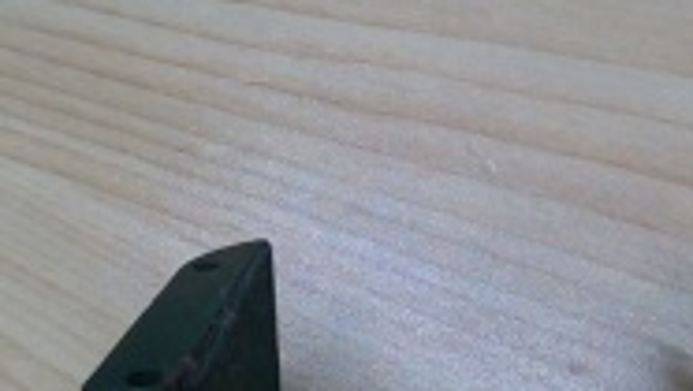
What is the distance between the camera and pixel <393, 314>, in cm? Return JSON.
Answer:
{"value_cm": 11.2}
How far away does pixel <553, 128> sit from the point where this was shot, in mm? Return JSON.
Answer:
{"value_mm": 128}
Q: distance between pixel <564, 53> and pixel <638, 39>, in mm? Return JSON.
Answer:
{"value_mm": 14}
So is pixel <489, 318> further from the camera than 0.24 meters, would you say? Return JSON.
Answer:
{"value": false}
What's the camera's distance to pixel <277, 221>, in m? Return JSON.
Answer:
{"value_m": 0.122}
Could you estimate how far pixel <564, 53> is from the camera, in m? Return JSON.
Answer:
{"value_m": 0.137}
